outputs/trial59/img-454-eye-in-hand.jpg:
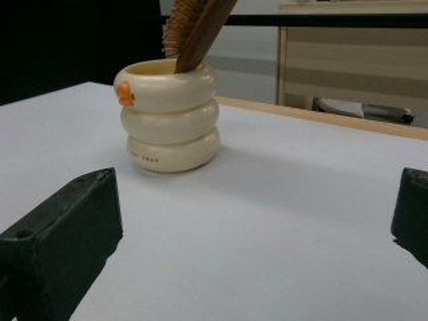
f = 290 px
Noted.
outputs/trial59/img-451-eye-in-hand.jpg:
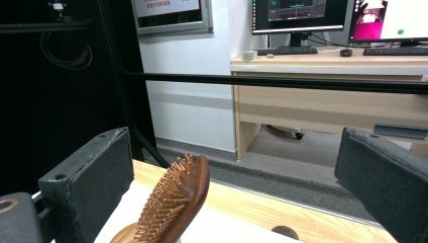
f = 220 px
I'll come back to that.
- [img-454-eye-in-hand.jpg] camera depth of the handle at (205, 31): 241 mm.
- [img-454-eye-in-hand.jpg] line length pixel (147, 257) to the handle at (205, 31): 183 mm.
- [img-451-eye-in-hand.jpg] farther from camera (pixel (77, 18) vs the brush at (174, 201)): Pixel (77, 18).
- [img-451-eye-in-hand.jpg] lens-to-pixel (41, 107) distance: 1228 mm.
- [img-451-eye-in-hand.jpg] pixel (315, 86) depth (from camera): 915 mm.
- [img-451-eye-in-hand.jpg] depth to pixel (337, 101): 1196 mm.
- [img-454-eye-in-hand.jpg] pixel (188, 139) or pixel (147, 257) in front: Pixel (147, 257).
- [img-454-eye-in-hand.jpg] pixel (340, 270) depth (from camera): 183 mm.
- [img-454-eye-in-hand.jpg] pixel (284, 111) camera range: 496 mm.
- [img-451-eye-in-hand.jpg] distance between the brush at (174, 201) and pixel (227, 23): 1240 mm.
